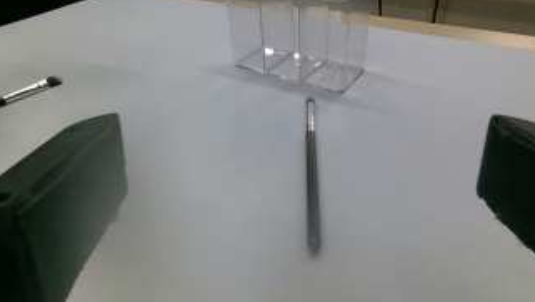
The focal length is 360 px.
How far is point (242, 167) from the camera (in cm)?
25.2
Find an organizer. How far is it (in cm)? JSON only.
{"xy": [299, 4], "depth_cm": 30.5}
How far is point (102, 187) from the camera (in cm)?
7.9
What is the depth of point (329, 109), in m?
0.308
